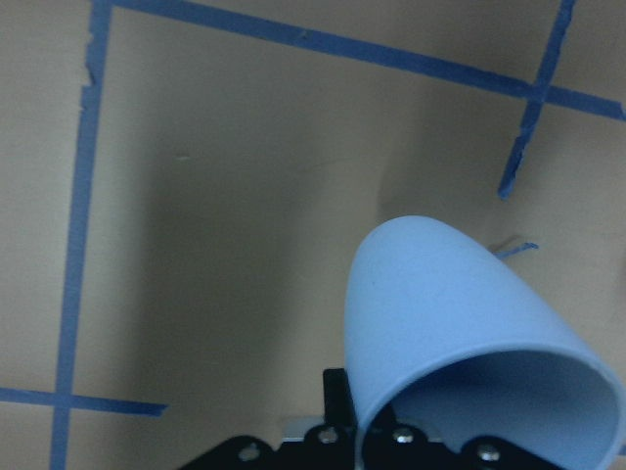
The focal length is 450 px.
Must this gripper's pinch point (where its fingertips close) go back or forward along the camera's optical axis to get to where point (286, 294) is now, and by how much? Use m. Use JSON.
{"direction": "forward", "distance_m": 0.117}

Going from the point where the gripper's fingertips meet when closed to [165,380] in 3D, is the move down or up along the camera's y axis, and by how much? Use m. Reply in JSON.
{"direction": "down", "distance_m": 0.033}

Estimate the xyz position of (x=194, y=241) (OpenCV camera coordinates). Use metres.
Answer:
(-0.070, 0.003, 0.261)

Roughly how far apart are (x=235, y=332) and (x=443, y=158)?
16.3 cm

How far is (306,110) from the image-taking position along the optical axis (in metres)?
0.247

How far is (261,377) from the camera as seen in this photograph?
293 millimetres

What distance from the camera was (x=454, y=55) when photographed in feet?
0.811

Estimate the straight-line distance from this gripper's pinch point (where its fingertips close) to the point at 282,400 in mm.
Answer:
153

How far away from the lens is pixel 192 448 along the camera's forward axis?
0.303 m

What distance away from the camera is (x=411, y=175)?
0.867ft

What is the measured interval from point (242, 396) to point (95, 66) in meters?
0.211

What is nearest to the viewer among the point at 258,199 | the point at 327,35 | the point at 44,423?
the point at 327,35

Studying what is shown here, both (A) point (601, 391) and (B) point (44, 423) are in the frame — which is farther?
(B) point (44, 423)

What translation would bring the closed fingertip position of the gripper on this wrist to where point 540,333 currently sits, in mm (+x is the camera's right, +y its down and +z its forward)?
(68, -23, 2)

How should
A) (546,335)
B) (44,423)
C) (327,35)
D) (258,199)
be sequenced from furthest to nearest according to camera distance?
1. (44,423)
2. (258,199)
3. (327,35)
4. (546,335)

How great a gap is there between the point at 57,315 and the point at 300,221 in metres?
0.153

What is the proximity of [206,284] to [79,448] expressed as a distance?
0.143 m

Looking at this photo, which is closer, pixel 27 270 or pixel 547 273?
pixel 27 270

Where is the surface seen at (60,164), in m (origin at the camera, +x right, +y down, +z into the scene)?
(-0.136, -0.038, 0.241)

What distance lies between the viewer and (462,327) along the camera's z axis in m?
0.155

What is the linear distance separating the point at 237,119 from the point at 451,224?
0.141 meters

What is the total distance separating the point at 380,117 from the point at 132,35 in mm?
135

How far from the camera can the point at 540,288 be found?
297mm

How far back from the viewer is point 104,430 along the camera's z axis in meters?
0.291

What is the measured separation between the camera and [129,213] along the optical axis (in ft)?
0.828

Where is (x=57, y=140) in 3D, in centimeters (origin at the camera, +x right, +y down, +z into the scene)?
(-13.5, -5.0, 23.7)

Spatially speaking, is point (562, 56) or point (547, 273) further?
point (547, 273)
